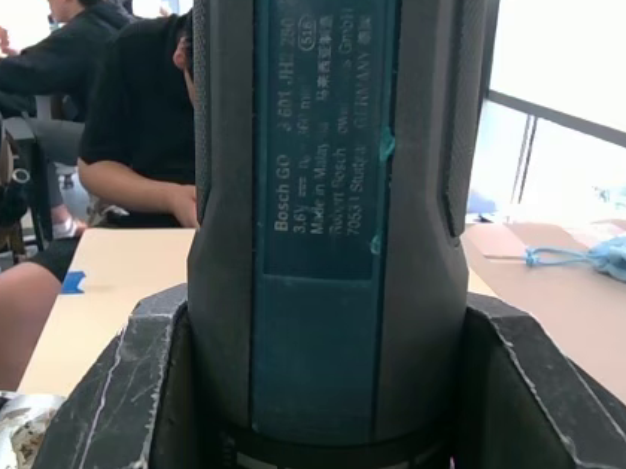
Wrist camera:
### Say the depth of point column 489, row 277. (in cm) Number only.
57.9

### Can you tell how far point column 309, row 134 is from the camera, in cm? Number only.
6.4

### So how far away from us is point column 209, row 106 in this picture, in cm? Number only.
6.5

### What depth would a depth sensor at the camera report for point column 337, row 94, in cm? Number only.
6.3

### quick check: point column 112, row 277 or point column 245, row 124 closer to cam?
point column 245, row 124

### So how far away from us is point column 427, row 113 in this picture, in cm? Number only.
6.4

